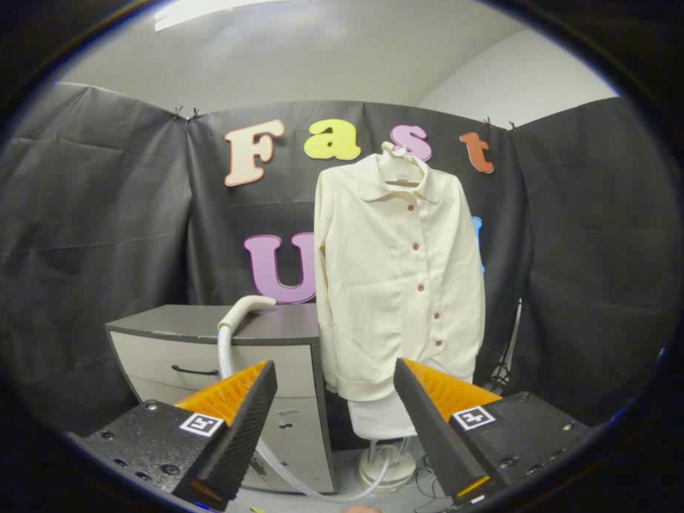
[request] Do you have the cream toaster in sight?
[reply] no
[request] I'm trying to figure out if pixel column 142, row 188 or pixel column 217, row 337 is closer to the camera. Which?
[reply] Going with pixel column 217, row 337.
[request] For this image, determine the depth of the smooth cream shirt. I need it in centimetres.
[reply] Roughly 48.9 centimeters.
